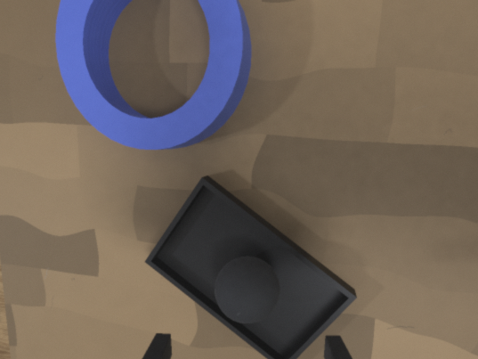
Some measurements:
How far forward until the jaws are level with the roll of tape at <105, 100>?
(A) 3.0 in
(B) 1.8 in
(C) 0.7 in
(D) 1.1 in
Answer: A
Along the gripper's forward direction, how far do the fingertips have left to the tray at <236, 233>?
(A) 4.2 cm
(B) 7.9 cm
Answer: B
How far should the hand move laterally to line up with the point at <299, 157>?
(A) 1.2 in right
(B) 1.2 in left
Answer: A
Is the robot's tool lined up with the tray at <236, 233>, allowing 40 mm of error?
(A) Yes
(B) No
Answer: A
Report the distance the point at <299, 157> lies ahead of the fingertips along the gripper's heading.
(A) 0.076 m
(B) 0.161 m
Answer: A
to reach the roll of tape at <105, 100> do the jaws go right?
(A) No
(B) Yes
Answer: A
